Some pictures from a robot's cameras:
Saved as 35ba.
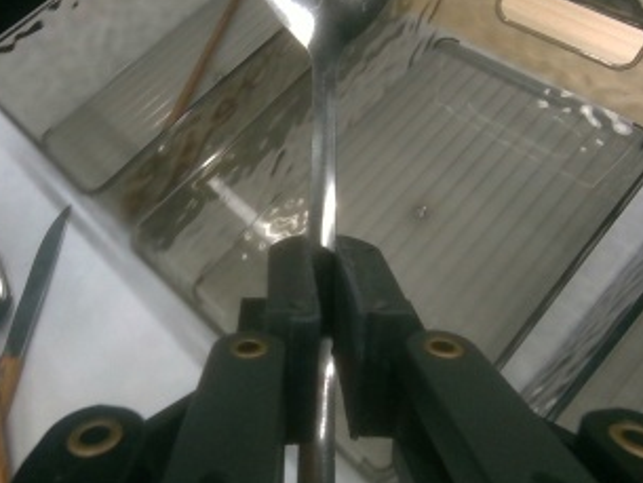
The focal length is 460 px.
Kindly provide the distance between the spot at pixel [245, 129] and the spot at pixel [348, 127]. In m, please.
The spot at pixel [245, 129] and the spot at pixel [348, 127] sit about 0.101 meters from each other.

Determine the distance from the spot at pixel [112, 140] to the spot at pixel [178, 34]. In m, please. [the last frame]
The distance of the spot at pixel [112, 140] from the spot at pixel [178, 34] is about 0.108 meters.

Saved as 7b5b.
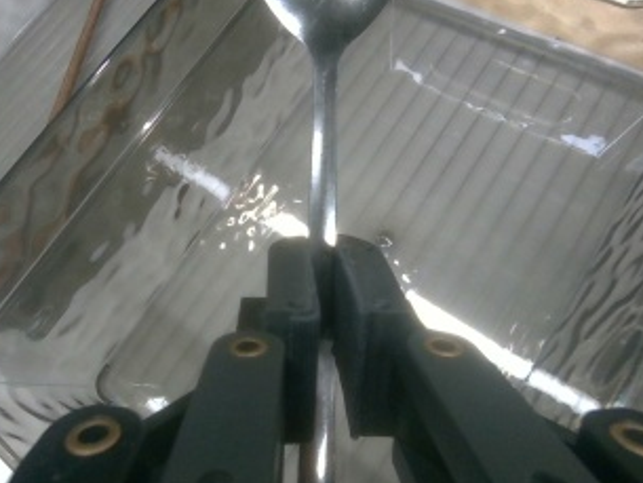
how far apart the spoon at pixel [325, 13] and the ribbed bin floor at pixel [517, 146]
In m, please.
Between the spoon at pixel [325, 13] and the ribbed bin floor at pixel [517, 146], the distance is 0.130 meters.

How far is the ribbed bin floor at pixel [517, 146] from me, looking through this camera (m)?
Along the camera's viewing axis, the ribbed bin floor at pixel [517, 146] is 0.216 meters out.

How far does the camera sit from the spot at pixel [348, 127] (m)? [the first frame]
Looking through the camera, the spot at pixel [348, 127] is about 0.310 meters away.

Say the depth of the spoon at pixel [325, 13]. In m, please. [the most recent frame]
The camera is separated from the spoon at pixel [325, 13] by 0.122 meters.

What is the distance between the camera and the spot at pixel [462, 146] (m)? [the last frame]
From where the picture was taken, the spot at pixel [462, 146] is about 0.218 meters away.

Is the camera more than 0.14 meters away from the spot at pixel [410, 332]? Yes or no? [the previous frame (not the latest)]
no

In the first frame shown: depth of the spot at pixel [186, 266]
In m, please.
From the lens, the spot at pixel [186, 266] is about 0.258 meters away.

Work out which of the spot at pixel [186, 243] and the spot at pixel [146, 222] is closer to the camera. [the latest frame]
Weighing the spot at pixel [186, 243] against the spot at pixel [146, 222] for camera distance, the nearer is the spot at pixel [146, 222].

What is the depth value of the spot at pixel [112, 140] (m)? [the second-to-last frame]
The camera sees the spot at pixel [112, 140] at a depth of 0.325 meters.

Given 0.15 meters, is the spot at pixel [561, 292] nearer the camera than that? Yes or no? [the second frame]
no

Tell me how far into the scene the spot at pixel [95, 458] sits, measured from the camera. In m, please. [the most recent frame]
The spot at pixel [95, 458] lies at roughly 0.051 meters from the camera.

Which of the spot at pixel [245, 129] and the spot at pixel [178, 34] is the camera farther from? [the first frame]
Measured from the camera, the farther of the spot at pixel [245, 129] and the spot at pixel [178, 34] is the spot at pixel [178, 34].

